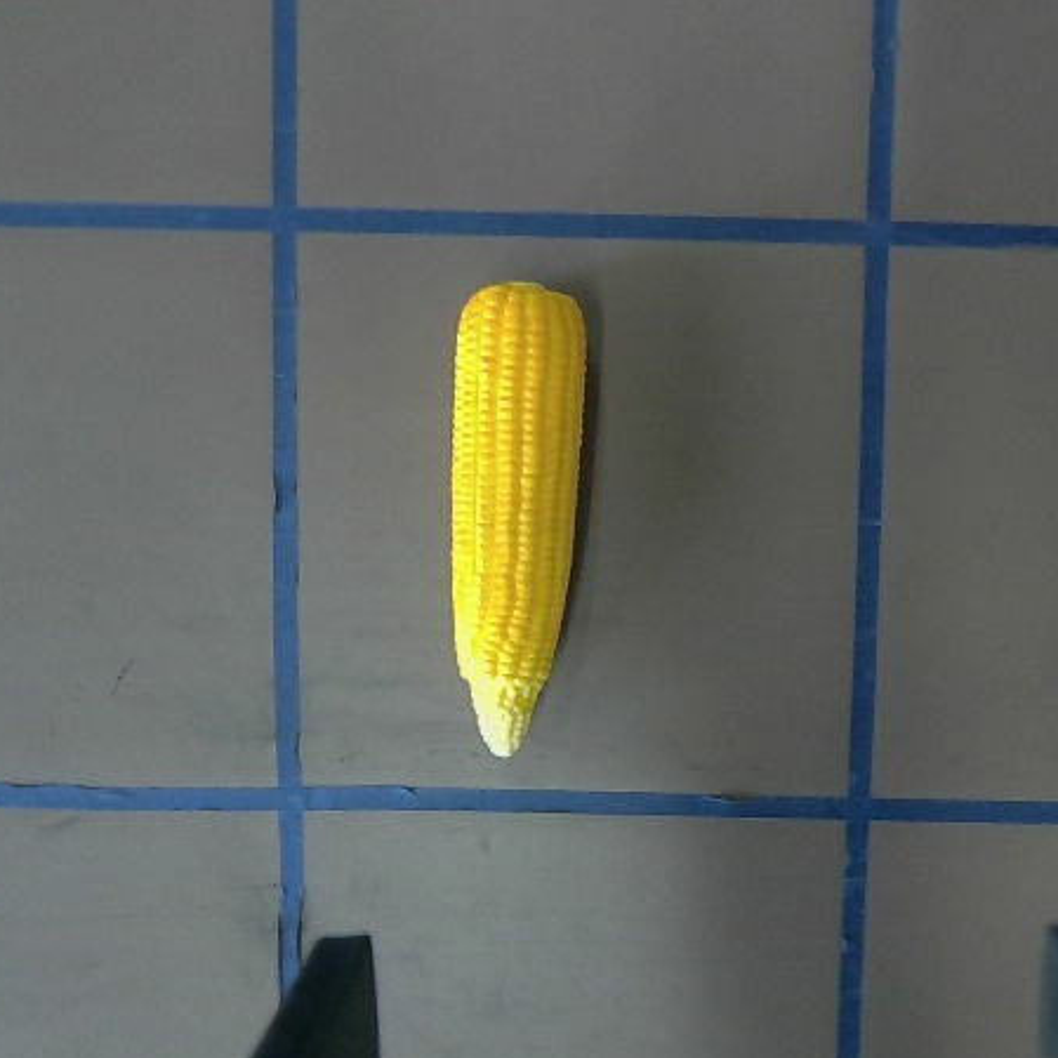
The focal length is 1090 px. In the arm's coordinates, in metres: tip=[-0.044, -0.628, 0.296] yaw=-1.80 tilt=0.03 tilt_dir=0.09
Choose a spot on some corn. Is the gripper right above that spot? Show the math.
Corn: at (521, 338)
Spot straight below the gripper: (651, 648)
Error right in the image ≈ -0.047 m
Error up in the image ≈ 0.123 m
Image right, in the arm's axes = (cos(yaw), sin(yaw)) = (cos(-1.80), sin(-1.80)) = (-0.227, -0.974)
Image up, in the arm's axes = (-sin(yaw), cos(yaw)) = (0.974, -0.227)
Move = error right · image right + error up · image up = -0.047 · (-0.227, -0.974) + 0.123 · (0.974, -0.227) = (0.130, 0.018) m
New position = tip + move = (-0.044, -0.628) + (0.130, 0.018) = (0.086, -0.610) m
Length of the move = √(0.130² + 0.018²) = 0.131 m
Lined up (within 0.02 m)? 0.131 ≥ 0.02, so no
